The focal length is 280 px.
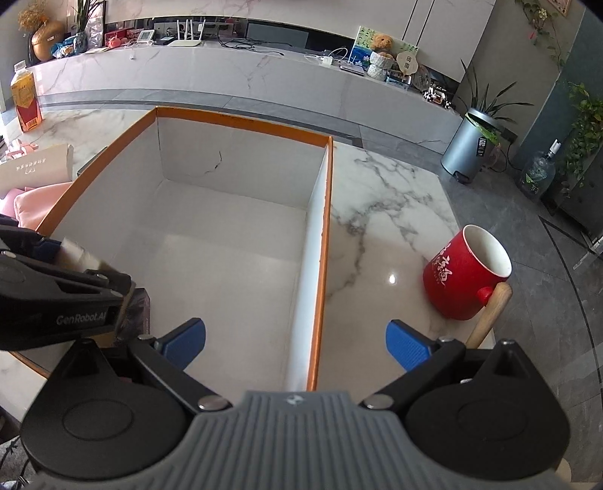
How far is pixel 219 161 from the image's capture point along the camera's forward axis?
0.328 m

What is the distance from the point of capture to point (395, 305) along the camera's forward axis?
31.3 centimetres

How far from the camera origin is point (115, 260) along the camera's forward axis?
268mm

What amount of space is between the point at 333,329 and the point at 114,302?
214 mm

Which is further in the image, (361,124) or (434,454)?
(361,124)

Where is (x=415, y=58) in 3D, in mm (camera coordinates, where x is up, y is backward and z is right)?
(1224, -1340, 744)

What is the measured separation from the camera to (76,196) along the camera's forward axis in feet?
0.603

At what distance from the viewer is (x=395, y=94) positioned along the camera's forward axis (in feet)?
4.537

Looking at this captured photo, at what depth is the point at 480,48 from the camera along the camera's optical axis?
3.882ft

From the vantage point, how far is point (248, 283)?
291 mm

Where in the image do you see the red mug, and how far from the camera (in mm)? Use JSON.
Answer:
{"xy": [462, 279], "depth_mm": 271}

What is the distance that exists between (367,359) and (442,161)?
5.451 feet

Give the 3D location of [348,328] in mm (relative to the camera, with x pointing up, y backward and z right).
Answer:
(-77, -285, 54)

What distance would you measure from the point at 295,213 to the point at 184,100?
4.827 ft

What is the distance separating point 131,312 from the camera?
8.55 inches

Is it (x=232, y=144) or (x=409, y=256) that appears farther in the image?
(x=409, y=256)

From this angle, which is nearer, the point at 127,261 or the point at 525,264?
the point at 127,261

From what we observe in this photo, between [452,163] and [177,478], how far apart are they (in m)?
1.795
